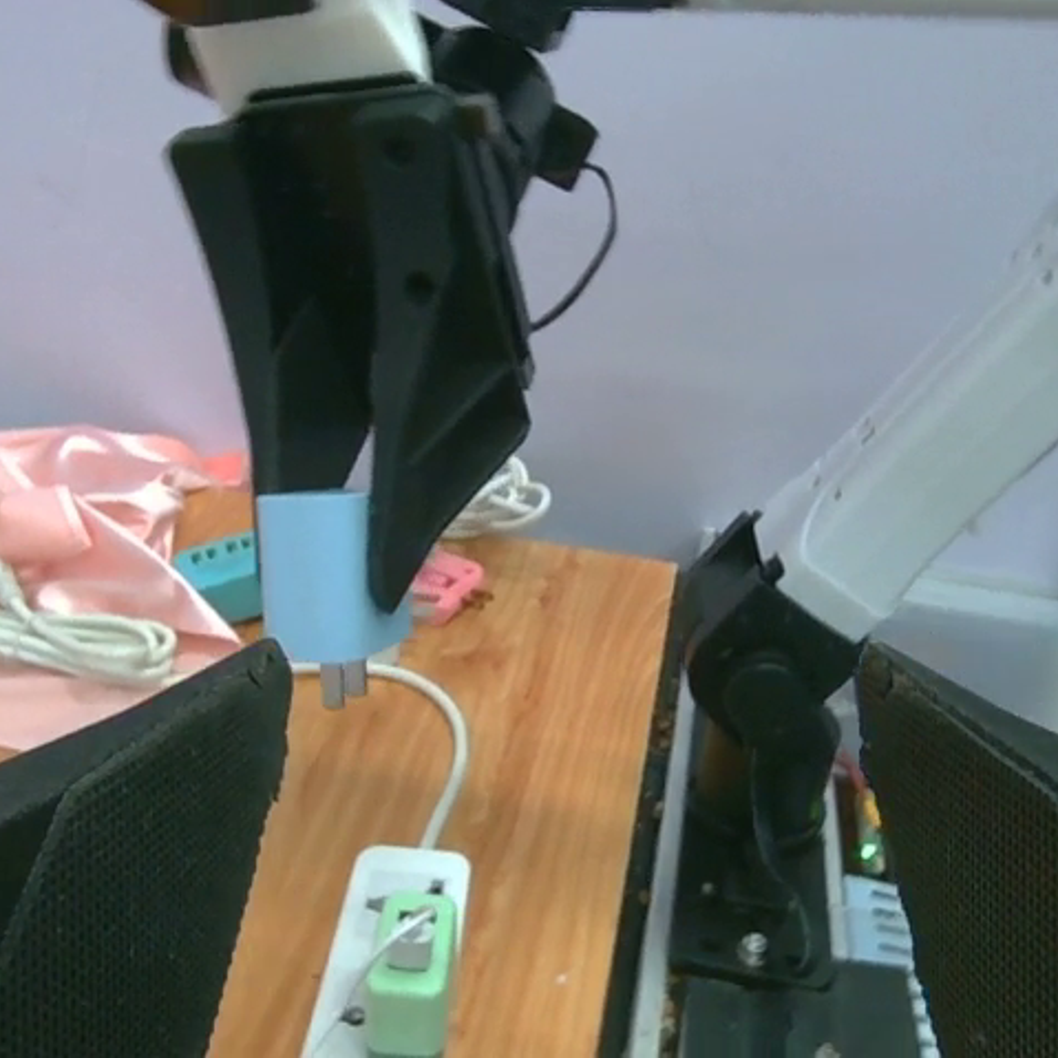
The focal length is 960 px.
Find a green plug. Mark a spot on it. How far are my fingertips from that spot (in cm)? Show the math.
Where the fingertips would meet: pixel (570, 656), depth ≈ 14.9 cm
Green plug: pixel (411, 979), depth ≈ 30.4 cm
Ahead = object depth - fingertip depth = 30.4 - 14.9 = 15.5 cm
Right of the fingertips ≈ -5.2 cm
Down from the fingertips ≈ 12.3 cm
Distance = sqrt(ahead^2 + right^2 + down^2) = sqrt(15.5^2 + (-5.2)^2 + 12.3^2) = 20.5 cm
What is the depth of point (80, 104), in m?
0.69
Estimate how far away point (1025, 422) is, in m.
0.35
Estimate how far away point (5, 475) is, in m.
0.67
